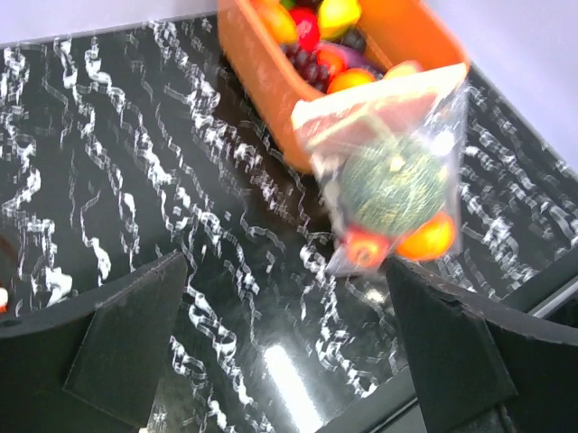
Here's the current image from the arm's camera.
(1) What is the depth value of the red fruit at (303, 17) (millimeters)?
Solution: About 558 mm from the camera.
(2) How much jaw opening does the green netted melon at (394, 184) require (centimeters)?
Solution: About 12.0 cm across.
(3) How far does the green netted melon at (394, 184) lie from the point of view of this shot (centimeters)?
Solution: About 37.1 cm from the camera.
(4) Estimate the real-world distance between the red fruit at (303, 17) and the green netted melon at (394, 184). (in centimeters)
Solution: Just about 35.3 cm.
